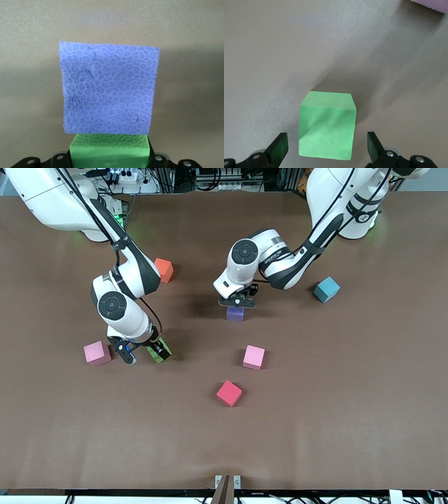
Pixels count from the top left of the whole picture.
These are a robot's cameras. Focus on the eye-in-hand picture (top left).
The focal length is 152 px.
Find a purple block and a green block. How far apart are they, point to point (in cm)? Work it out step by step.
Purple block: pixel (108, 89), depth ≈ 9.2 cm
Green block: pixel (110, 159), depth ≈ 11.1 cm
Gap across the image ≈ 5.1 cm
Depth gap = 11.1 − 9.2 = 1.9 cm
Distance = √(gap across the image² + depth gap²) = √(5.1² + 1.9²) = 5.4 cm
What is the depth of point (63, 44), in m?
0.084
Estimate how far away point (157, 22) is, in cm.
13.8
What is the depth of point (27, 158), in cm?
10.6
